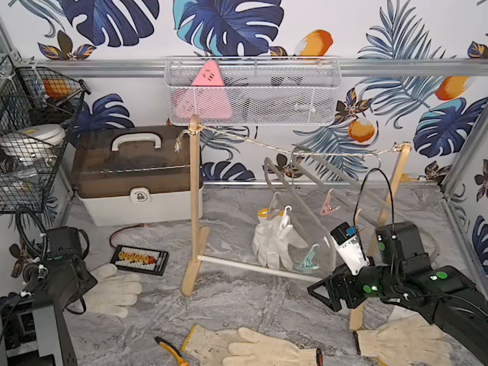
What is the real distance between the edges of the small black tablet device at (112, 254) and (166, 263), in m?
0.146
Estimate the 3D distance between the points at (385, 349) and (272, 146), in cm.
52.9
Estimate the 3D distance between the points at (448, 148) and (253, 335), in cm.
80.2
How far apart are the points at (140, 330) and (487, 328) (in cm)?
70.9
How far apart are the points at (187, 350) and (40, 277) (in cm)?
41.8
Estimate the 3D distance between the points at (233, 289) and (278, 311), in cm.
12.9
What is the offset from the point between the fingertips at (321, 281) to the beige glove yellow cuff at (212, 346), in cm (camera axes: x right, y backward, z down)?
-23.0, -9.1, 15.9
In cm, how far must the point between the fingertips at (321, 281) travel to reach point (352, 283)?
10.6
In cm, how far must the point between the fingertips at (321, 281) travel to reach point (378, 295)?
14.0
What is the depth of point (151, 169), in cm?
98.3
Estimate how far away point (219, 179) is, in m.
1.279
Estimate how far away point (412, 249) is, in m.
0.632
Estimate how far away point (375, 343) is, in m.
0.903
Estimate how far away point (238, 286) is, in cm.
101.3
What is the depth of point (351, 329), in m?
0.934
